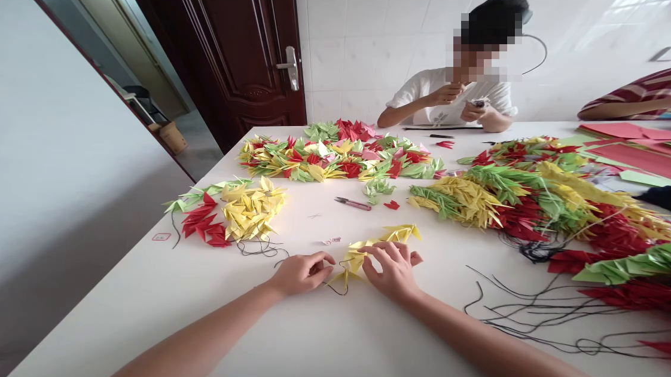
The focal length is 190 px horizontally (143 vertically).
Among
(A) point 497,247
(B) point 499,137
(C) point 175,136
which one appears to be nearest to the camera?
(A) point 497,247

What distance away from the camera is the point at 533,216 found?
1.432ft

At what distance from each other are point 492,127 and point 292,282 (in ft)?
3.602

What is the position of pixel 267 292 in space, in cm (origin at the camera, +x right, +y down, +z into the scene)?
(-11.0, 22.5, 28.1)

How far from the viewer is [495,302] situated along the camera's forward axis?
334 mm

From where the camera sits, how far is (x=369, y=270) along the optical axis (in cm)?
32.3

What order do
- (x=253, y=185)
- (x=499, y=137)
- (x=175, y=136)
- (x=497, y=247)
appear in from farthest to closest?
(x=175, y=136) > (x=499, y=137) > (x=253, y=185) > (x=497, y=247)

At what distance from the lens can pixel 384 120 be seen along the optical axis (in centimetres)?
101.7

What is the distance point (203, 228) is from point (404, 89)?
109.3cm

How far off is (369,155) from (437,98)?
36.1cm

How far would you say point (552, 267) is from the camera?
0.399 m

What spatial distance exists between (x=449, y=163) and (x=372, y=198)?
0.398 meters

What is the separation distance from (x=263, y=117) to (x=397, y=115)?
52.78 inches

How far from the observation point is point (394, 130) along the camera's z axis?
1.028 meters

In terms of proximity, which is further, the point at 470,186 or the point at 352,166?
the point at 352,166

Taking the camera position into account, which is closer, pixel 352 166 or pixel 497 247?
pixel 497 247

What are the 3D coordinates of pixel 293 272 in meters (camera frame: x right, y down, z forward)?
(-0.070, 0.186, 0.296)

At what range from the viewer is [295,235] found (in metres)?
0.425

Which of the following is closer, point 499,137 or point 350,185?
point 350,185

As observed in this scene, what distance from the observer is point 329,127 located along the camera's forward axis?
0.906 m

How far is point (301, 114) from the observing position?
1803mm

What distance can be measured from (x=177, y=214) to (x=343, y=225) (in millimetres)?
454

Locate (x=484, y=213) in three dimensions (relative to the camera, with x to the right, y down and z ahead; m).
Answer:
(0.312, 0.071, 0.428)
